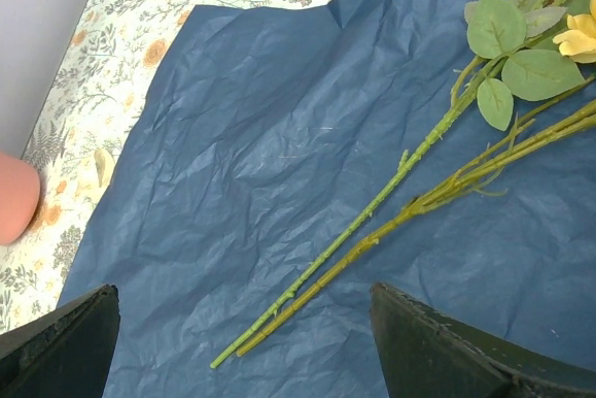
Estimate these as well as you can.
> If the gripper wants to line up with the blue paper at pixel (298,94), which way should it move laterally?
right
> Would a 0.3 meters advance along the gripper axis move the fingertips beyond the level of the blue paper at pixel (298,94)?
yes
